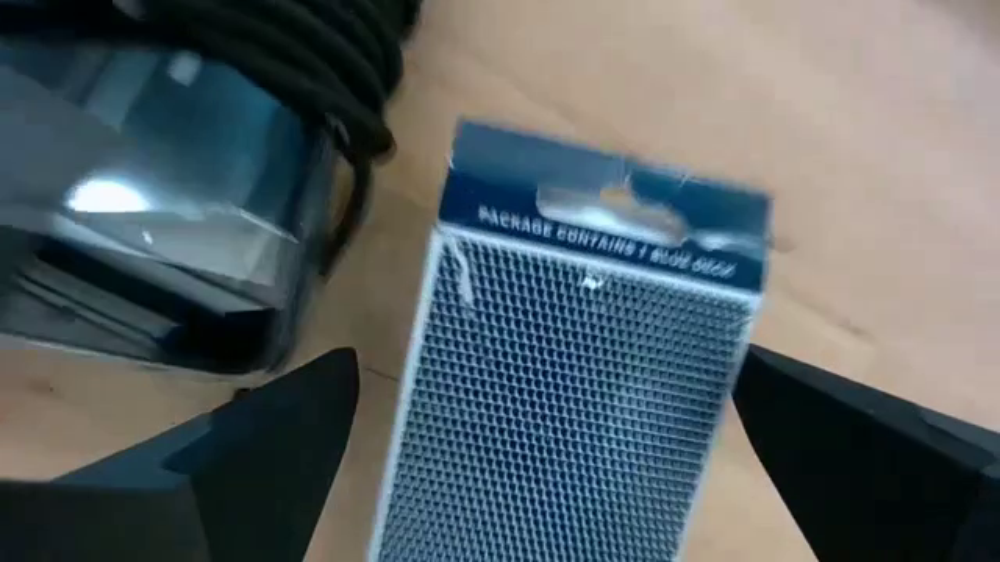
gripper-frame offset to the blue-topped retail package at pixel x=602, y=344: 7 millimeters to the right, 15 millimeters up, 18 millimeters back
